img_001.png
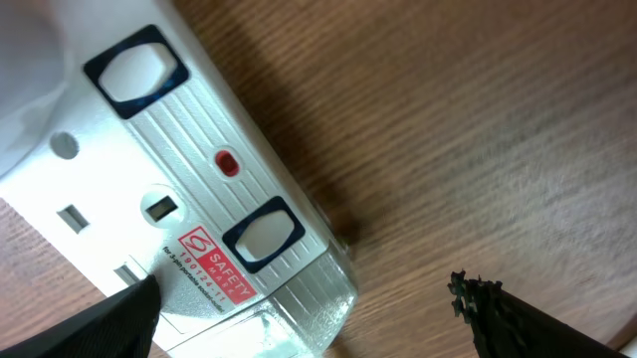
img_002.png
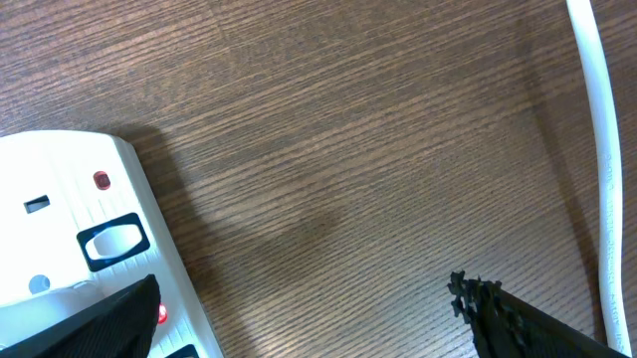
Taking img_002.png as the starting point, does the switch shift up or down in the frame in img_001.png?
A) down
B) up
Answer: B
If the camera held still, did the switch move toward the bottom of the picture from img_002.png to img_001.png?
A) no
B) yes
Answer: A
